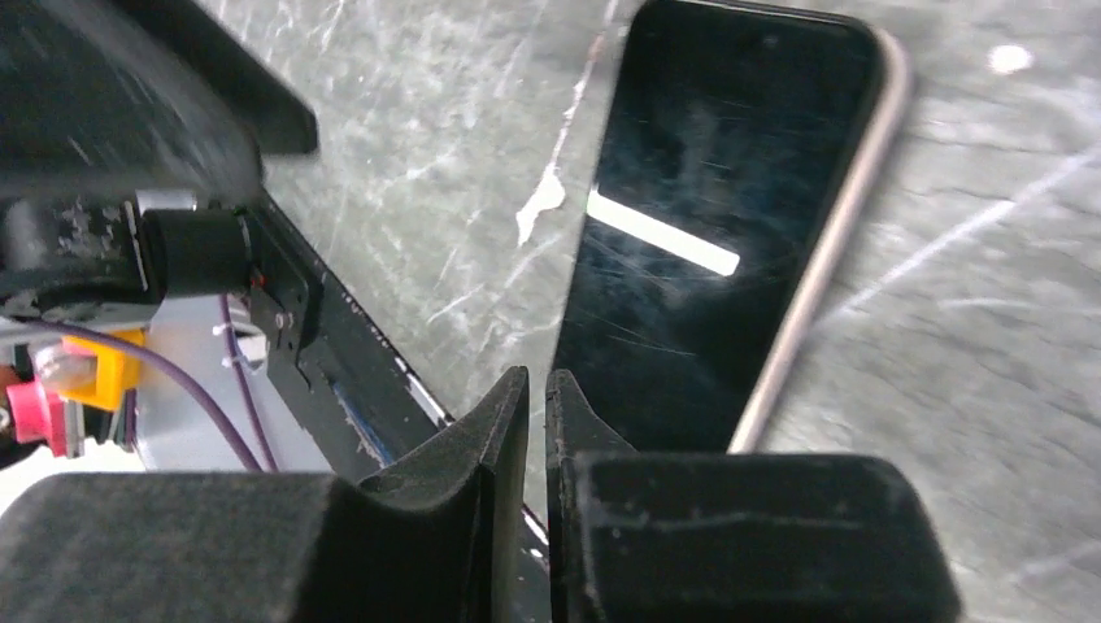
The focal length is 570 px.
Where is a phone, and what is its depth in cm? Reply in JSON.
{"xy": [762, 90], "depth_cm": 14.5}
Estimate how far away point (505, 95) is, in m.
0.236
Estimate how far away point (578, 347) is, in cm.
19.9
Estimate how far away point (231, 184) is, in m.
0.110
